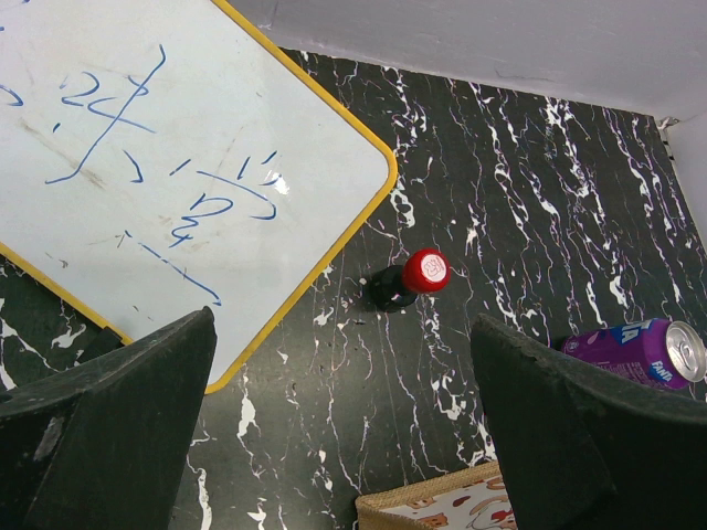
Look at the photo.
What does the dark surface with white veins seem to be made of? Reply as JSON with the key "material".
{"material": "marble or marble-look stone"}
In this picture, how far from the camera is the bottle @ (422, 272)? (in centimeters) Return JSON.
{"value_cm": 33.8}
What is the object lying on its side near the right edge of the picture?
It is a purple drink can.
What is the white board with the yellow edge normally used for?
It is used for writing or drawing on with markers that can be wiped off.
What's the z-distance of the spot at (283, 395) from the camera? (in centimeters) Return JSON.
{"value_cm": 34.1}
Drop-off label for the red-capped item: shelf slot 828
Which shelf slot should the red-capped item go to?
Shelf slot 828
